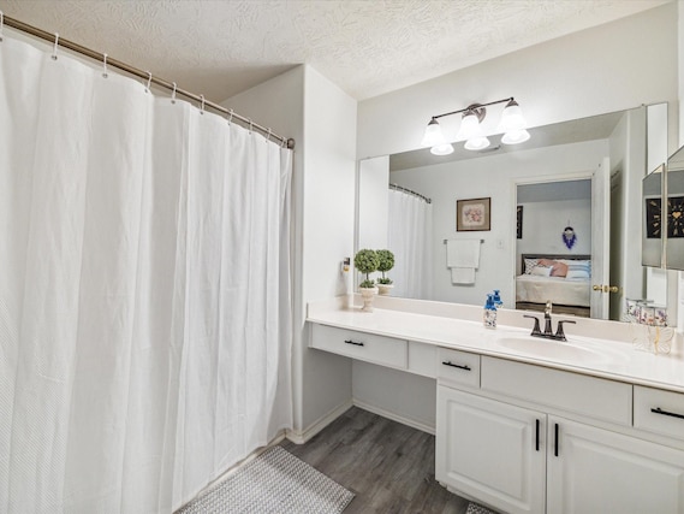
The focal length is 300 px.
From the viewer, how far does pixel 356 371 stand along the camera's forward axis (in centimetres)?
238

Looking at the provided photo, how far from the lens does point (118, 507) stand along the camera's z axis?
45.6 inches

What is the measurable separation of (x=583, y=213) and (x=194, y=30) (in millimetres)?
2283

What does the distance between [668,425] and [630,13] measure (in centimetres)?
183

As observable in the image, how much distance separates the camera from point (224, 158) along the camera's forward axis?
5.02ft

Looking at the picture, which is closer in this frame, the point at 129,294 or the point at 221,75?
the point at 129,294

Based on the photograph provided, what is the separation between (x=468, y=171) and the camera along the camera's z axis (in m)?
1.97

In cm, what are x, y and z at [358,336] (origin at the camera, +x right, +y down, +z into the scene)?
(10, 45, 173)

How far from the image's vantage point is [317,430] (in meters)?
2.05

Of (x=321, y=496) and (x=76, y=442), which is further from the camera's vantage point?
(x=321, y=496)

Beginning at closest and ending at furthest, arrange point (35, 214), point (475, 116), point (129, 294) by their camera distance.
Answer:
point (35, 214)
point (129, 294)
point (475, 116)

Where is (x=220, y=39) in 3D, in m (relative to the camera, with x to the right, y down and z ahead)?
(-0.66, -1.19, 1.66)

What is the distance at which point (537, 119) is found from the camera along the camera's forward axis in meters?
1.70

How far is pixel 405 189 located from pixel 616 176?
116cm

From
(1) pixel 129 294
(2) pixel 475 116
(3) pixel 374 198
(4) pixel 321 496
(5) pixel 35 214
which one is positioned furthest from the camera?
(3) pixel 374 198

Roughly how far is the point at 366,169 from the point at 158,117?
1.42 meters

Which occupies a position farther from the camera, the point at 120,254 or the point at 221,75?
the point at 221,75

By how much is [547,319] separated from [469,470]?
2.71 ft

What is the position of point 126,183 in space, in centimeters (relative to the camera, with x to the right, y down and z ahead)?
(-82, -28, 116)

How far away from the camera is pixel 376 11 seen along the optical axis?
1.47m

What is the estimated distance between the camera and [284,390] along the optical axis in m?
1.92

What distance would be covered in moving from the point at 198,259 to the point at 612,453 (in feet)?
6.05

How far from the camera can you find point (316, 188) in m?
2.03
